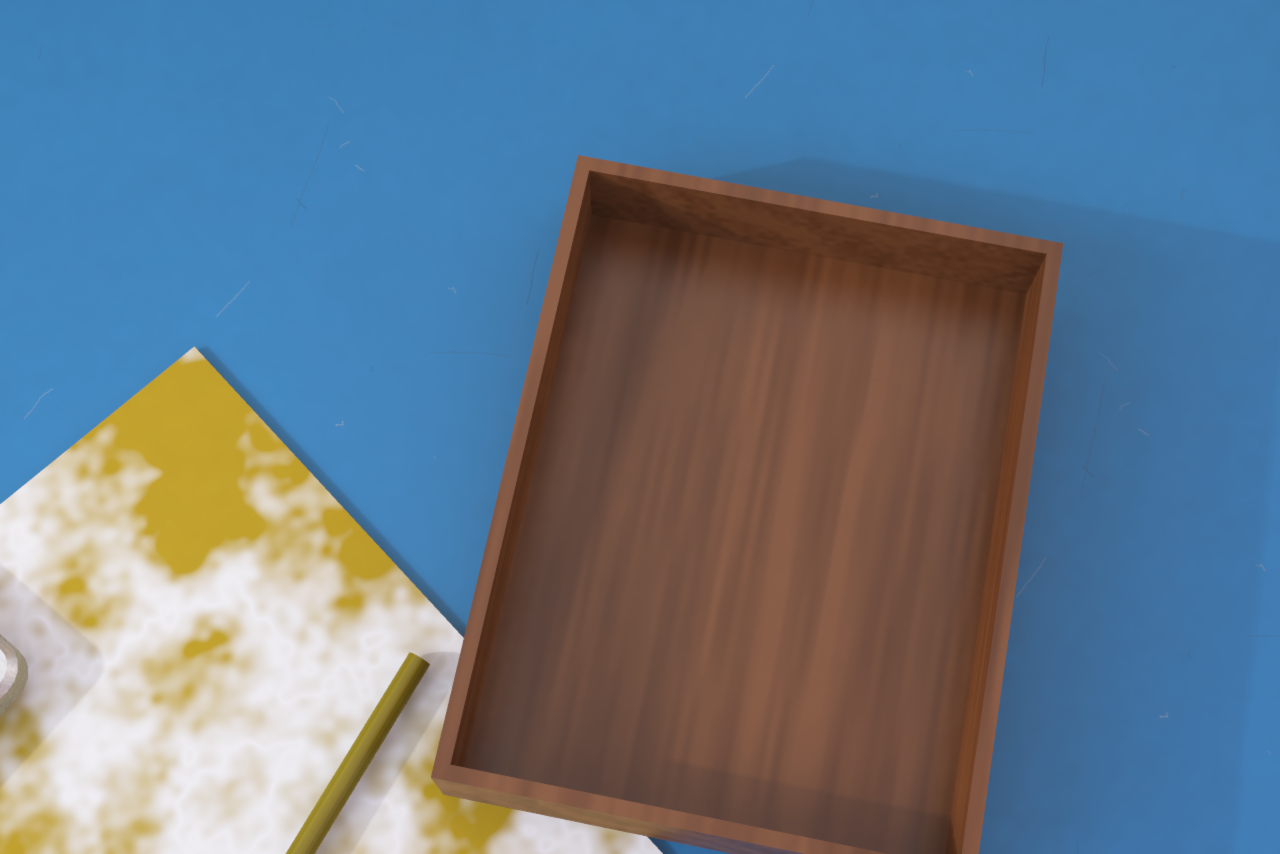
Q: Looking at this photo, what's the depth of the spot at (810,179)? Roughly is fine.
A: 50 cm
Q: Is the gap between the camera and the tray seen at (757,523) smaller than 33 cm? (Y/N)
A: N
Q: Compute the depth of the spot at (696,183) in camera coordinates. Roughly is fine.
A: 47 cm
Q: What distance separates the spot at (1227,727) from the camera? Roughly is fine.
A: 45 cm
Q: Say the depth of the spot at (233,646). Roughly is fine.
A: 46 cm
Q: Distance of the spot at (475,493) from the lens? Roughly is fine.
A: 47 cm
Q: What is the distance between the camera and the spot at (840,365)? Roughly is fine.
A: 48 cm
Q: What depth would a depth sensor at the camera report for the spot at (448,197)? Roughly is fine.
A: 50 cm
